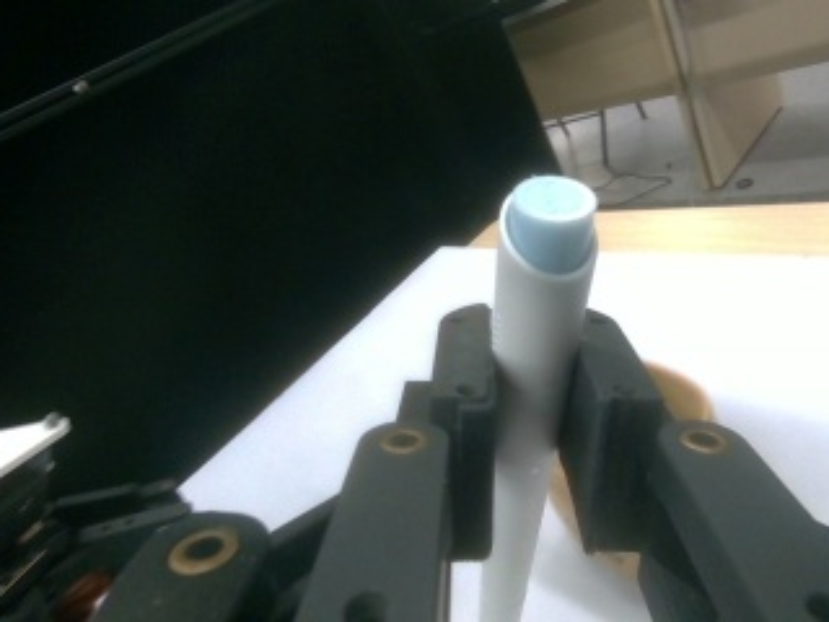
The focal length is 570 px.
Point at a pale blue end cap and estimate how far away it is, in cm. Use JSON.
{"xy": [553, 203], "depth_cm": 7.1}
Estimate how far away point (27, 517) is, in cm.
25.8
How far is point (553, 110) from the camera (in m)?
1.954
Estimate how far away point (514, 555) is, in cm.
11.8
